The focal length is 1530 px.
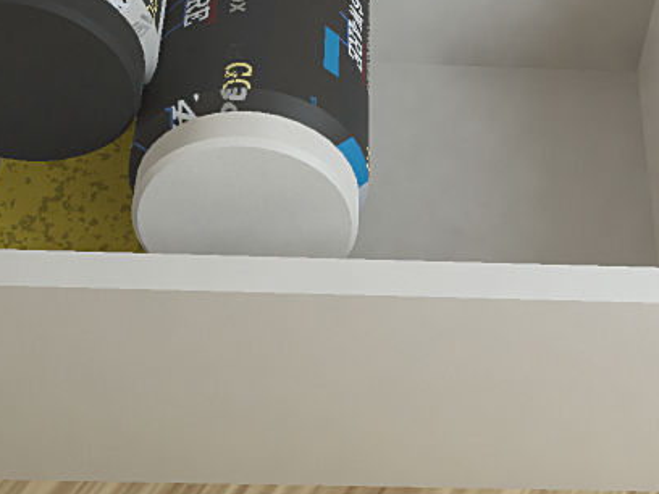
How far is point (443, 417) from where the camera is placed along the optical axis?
47.9 centimetres

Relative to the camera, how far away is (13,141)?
0.475 meters

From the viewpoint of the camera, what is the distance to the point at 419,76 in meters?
0.621

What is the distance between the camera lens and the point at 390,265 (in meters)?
0.428

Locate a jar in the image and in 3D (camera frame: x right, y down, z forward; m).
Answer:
(257,79), at (-0.021, -0.049, 0.454)

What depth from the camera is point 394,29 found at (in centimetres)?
60.8

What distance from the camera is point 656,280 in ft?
1.394

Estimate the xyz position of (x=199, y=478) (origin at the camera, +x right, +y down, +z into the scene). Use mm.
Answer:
(-43, 78, 519)

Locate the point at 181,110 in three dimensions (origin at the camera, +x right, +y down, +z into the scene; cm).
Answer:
(-4.3, -4.0, 45.5)

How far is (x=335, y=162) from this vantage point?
1.483ft

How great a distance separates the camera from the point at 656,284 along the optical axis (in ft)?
1.391
